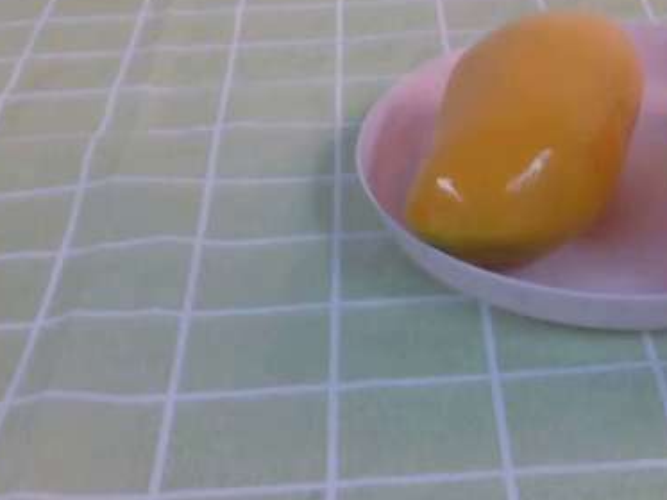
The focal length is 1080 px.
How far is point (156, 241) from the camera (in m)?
0.39
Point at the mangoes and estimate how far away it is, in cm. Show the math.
Position in the image: (535, 133)
Endpoints: (441, 105), (622, 169)
Span in the image = sqrt((622 - 441)^2 + (169 - 105)^2) = 192 px
Real span ≈ 6.2 cm
Distance from the camera = focal length * real span / span in the image = 1080 * 6.2 / 192 = 34.9 cm
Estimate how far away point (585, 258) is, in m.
0.36
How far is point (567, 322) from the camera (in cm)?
33.0
